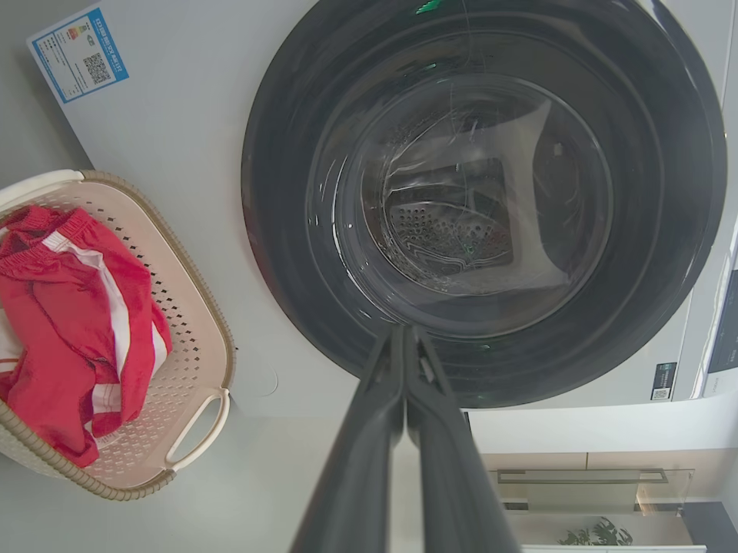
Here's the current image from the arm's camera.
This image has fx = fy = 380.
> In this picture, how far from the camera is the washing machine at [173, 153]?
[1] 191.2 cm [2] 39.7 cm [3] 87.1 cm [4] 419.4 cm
2
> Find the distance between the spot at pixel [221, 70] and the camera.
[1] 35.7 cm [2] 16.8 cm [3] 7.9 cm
1
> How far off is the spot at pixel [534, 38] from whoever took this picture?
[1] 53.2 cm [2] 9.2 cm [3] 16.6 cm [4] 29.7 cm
4
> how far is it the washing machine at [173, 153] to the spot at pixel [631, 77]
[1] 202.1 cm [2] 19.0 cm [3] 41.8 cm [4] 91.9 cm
3
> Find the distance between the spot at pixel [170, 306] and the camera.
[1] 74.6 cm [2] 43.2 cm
2
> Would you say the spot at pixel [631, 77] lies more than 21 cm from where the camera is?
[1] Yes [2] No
1
